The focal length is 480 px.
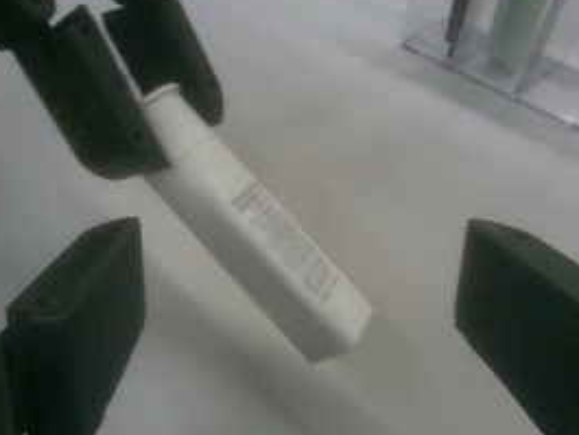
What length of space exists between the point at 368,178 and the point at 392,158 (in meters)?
0.02

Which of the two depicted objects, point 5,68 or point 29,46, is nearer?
point 29,46

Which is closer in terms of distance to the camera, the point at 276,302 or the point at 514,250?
the point at 514,250

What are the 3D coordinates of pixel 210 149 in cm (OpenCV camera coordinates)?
(-2.2, -1.9, 13.0)

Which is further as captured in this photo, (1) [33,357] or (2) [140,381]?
(2) [140,381]

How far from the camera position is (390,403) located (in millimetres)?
164

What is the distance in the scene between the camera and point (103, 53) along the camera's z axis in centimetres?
10.7

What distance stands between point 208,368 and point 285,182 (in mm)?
99

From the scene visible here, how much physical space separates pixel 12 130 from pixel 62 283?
0.23 metres

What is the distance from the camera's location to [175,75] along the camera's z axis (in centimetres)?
14.0

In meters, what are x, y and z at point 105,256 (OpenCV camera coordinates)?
(-0.031, 0.007, 0.079)

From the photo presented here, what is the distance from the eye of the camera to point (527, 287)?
0.08 meters

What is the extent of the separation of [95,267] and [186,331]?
0.11 metres

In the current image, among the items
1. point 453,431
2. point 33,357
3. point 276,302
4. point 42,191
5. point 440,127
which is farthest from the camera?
point 440,127

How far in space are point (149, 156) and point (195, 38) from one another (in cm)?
4.3

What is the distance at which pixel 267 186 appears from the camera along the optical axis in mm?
231

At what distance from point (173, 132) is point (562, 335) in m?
0.10

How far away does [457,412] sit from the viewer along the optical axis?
0.16 meters

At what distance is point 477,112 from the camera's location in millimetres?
275

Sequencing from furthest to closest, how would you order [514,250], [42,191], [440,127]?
[440,127] → [42,191] → [514,250]

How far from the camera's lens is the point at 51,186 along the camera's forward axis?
22.6 cm

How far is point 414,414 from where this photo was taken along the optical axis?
16.2 centimetres

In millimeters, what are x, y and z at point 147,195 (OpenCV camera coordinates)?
(-68, -11, 225)
